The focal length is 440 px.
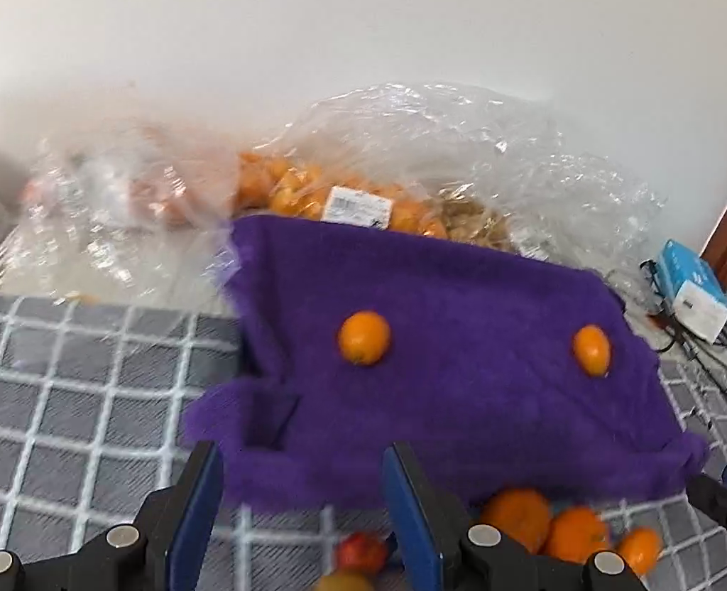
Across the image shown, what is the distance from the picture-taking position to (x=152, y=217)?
28.7 cm

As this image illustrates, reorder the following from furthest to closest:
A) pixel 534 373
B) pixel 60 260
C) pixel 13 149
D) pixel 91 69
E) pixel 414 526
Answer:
pixel 13 149 > pixel 91 69 > pixel 534 373 > pixel 60 260 > pixel 414 526

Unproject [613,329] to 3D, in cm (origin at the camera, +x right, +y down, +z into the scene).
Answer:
(23.1, 2.5, 35.2)

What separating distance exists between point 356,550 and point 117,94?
1.545 ft

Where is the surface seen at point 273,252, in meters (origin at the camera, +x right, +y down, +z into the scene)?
(-0.065, -0.032, 0.312)

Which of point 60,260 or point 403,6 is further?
point 403,6

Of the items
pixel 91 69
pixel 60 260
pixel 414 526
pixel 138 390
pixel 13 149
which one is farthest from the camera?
pixel 13 149

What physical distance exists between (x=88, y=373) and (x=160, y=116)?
0.31 meters

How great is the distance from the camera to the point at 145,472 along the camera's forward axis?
7.34 inches

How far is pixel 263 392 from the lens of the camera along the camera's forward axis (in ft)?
0.69

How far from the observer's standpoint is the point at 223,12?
0.35m

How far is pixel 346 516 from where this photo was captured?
200 millimetres

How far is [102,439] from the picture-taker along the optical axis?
0.632ft

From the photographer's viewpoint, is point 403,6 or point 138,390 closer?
point 138,390

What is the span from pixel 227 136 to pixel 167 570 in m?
0.44

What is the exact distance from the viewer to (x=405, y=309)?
326 millimetres

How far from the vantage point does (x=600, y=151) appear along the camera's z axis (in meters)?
0.48

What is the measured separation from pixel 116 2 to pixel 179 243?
0.956 feet

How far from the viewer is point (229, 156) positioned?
353mm

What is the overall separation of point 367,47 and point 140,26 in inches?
9.10

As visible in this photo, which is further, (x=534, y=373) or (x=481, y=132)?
(x=481, y=132)

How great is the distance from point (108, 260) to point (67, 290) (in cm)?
3.6

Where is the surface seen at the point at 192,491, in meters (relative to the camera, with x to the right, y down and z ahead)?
(-0.035, 0.041, 0.080)
